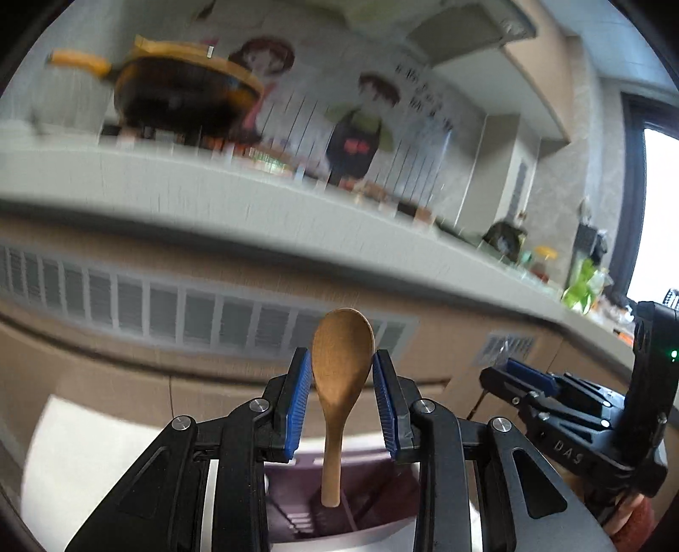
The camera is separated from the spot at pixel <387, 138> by 77 cm.
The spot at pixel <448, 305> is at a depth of 33 cm.
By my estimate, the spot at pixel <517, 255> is 42 cm from the camera.
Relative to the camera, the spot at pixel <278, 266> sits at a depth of 23 cm.
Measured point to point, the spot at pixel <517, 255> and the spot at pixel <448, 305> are 23 cm apart.
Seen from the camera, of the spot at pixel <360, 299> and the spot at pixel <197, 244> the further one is the spot at pixel <360, 299>.
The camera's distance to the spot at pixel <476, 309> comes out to 37 cm.
